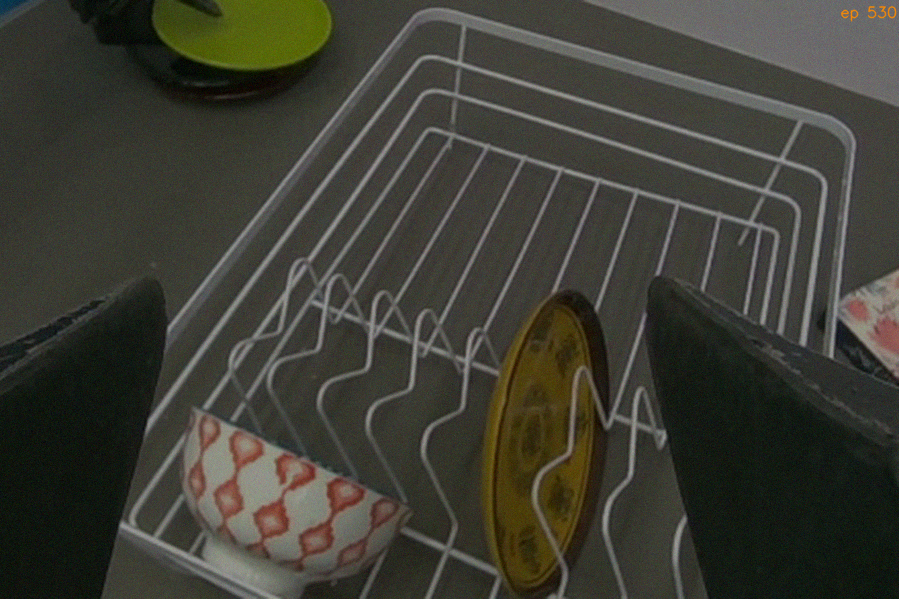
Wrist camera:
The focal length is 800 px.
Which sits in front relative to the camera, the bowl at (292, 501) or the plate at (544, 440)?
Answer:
The bowl
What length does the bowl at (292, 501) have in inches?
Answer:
Approx. 3.6 inches
